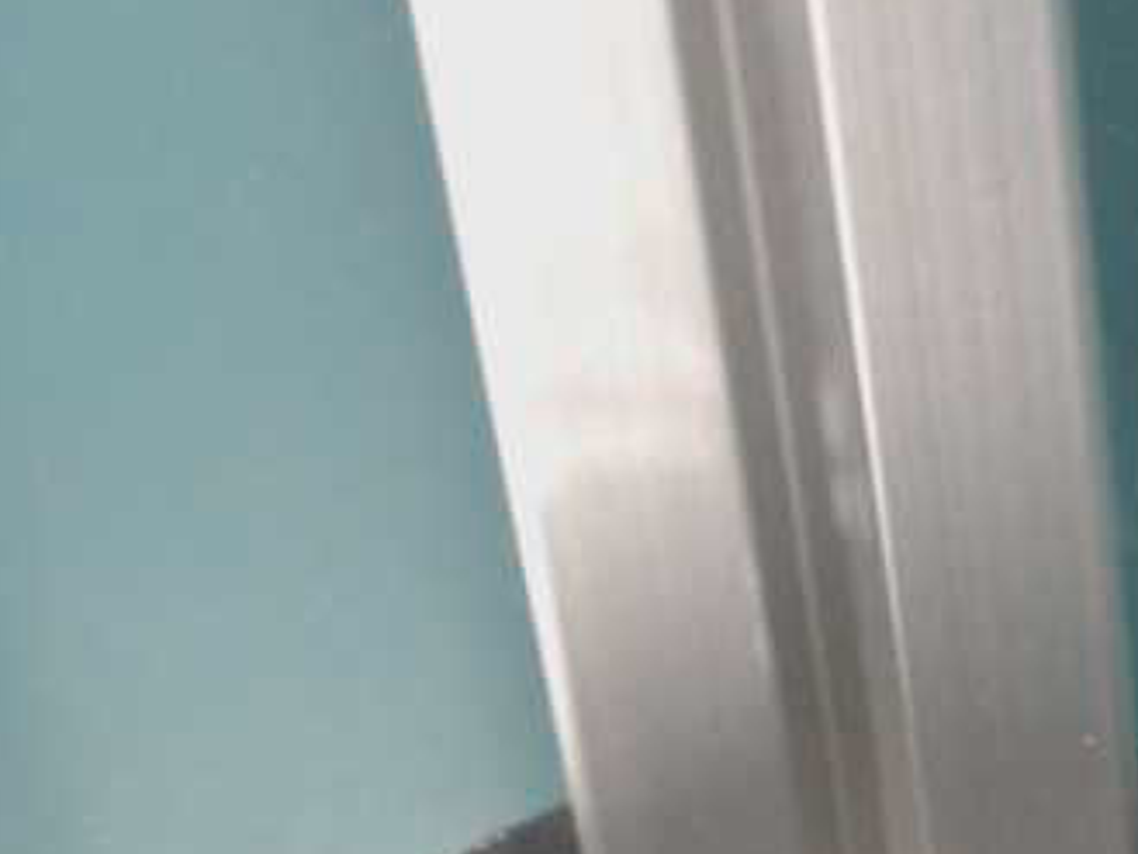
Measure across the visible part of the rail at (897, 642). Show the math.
Physical size ≈ 2.9 cm
Opposite edges: (549, 675), (1120, 621)
Size in the image = √((1120 − 549)² + (675 − 621)²) = 574 px
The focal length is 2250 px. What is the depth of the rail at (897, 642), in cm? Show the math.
Depth = focal length × physical size ÷ size in the image = 2250 × 2.9 ÷ 574 = 11.4 cm
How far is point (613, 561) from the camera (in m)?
0.112
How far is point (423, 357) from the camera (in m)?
0.189
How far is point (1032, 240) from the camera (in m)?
0.108
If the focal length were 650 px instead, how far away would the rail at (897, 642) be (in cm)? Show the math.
Depth = focal length × physical size ÷ size in the image = 650 × 2.9 ÷ 574 = 3.3 cm
